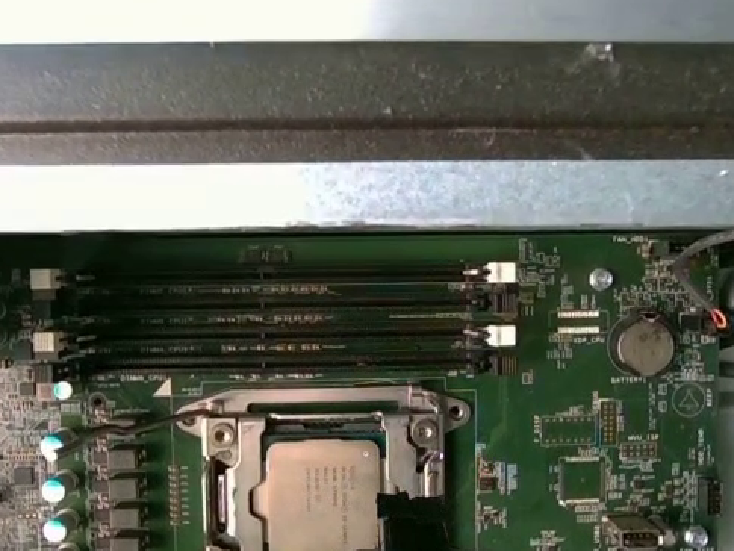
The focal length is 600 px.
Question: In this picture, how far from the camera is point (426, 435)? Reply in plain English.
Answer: 8.0 inches.

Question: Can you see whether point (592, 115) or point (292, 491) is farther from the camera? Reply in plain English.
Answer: The farther one is point (292, 491).

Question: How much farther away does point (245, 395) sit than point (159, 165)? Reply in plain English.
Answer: About 5.8 inches.

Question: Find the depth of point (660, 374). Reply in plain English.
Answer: The depth is 8.3 inches.

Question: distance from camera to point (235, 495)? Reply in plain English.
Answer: 8.0 inches.

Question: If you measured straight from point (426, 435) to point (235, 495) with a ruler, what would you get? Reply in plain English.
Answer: 2.7 inches

